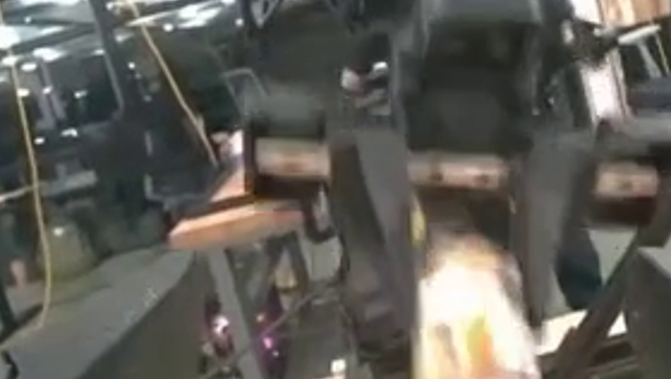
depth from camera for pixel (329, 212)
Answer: 331 millimeters
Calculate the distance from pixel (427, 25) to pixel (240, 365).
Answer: 2041 millimeters
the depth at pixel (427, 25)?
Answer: 301 millimeters
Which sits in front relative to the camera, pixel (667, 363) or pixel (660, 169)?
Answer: Pixel (667, 363)
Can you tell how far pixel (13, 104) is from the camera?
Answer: 4673 millimeters
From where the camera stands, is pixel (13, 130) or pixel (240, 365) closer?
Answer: Pixel (240, 365)
